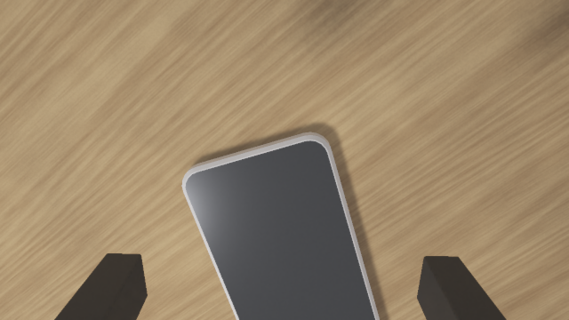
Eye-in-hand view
viewer distance to the phone at x=281, y=232 (inches):
7.0
less depth (the spot at pixel x=347, y=14 vs the spot at pixel x=471, y=256):
spot at pixel x=347, y=14
the spot at pixel x=247, y=215 range from camera (inches):
6.9
distance from camera to the spot at pixel x=135, y=44 (inches):
6.4
camera depth of the spot at pixel x=57, y=102 (inches):
6.7
3D dist the spot at pixel x=157, y=34 to the spot at pixel x=184, y=50 (inches):
0.5
